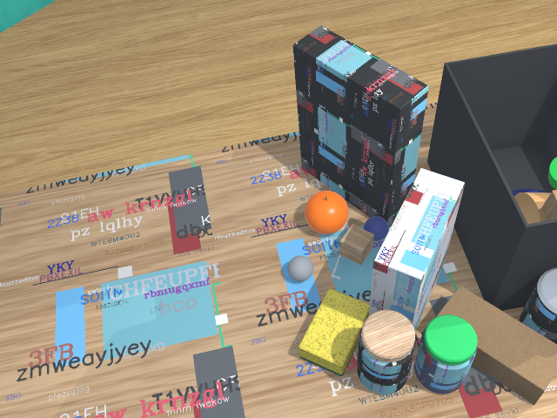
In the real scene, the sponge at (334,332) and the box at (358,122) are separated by 297 millimeters, point to point.
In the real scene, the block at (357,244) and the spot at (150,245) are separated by 340 millimeters, point to point.
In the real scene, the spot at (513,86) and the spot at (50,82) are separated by 2205 millimeters, point to point.
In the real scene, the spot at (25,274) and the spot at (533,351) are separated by 775 millimeters, point to point.
